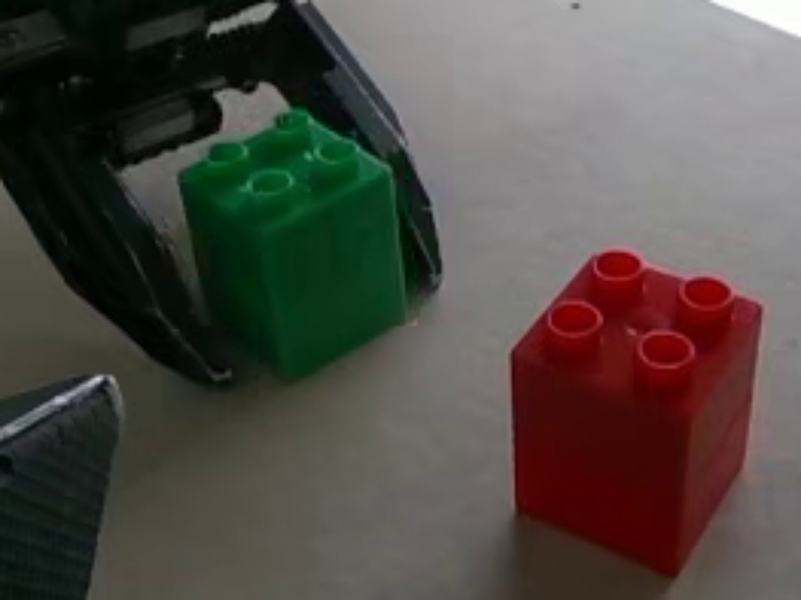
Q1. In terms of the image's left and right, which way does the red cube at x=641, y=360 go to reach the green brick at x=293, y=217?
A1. left

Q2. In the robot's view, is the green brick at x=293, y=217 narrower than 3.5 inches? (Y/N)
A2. Y.

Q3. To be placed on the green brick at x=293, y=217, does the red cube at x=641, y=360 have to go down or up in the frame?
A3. up

